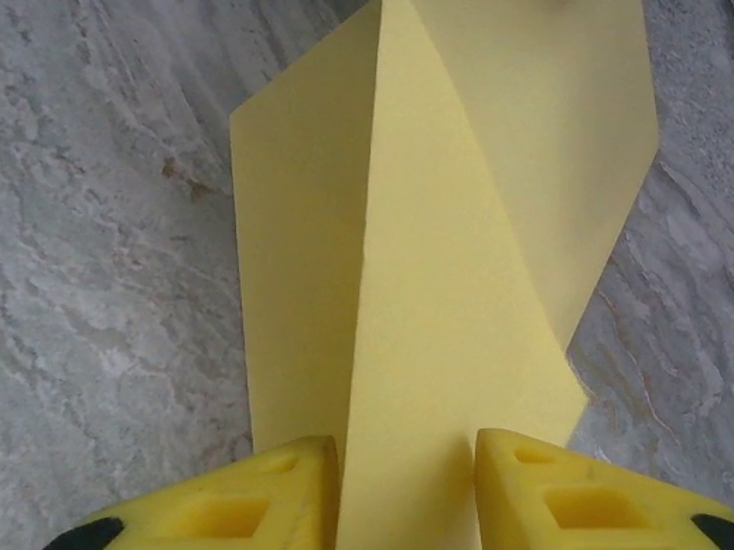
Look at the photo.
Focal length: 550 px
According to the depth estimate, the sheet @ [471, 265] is 4 inches from the camera.
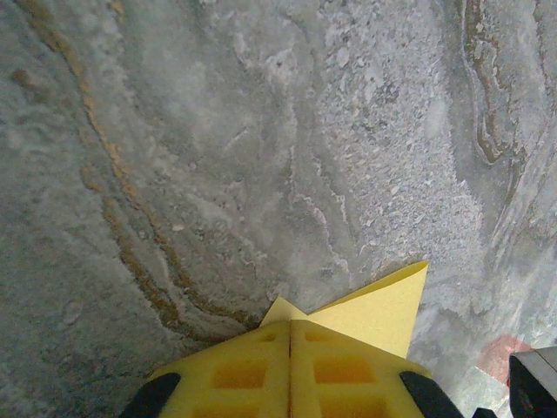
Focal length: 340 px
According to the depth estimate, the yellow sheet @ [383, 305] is 5 inches from the camera.
